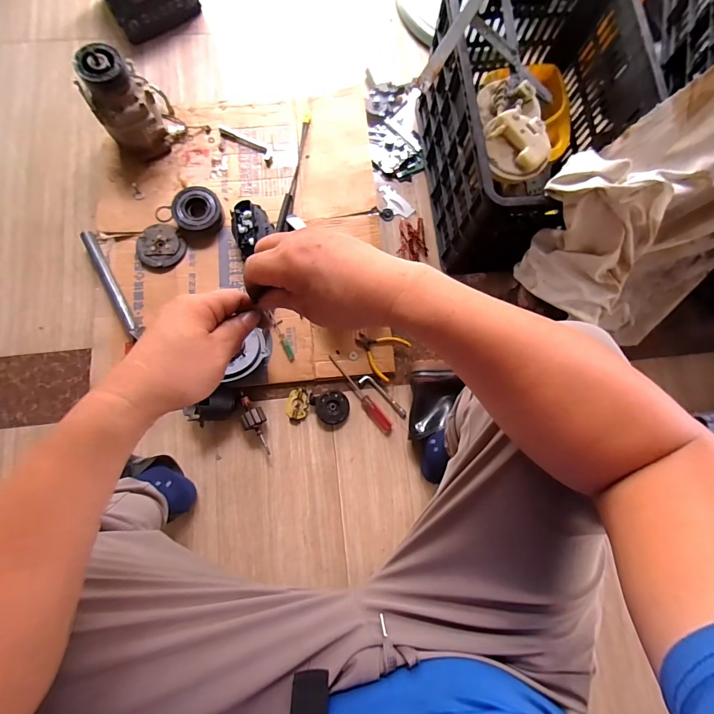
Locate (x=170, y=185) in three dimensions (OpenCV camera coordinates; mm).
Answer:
(-446, -410, 864)

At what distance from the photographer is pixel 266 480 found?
73.3 centimetres

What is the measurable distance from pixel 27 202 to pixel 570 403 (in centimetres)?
117.0

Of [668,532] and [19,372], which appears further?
[19,372]

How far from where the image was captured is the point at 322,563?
71.1 cm

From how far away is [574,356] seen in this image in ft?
0.819

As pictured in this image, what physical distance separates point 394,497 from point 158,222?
2.679 feet

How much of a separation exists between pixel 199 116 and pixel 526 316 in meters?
0.999

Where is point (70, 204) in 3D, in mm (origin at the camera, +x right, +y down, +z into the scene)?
(-683, -364, 860)

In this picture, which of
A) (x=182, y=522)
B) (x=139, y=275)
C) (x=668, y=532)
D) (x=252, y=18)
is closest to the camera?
(x=668, y=532)

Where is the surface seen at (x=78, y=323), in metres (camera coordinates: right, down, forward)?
(-0.605, -0.072, 0.785)

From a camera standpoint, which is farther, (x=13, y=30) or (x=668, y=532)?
(x=13, y=30)

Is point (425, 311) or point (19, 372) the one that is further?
point (19, 372)

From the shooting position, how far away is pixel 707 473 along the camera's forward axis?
0.738 ft

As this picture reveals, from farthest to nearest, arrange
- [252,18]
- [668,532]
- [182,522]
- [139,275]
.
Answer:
[252,18] → [139,275] → [182,522] → [668,532]

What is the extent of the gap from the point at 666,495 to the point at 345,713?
309mm

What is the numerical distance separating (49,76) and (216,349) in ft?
3.868

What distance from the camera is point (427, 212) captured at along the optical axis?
2.845 feet

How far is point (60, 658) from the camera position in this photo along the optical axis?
0.237 meters

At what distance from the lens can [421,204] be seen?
0.871 m

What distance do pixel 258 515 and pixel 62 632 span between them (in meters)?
0.497

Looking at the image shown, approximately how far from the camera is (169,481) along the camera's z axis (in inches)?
25.68

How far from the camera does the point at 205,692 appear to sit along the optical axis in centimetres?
30.7
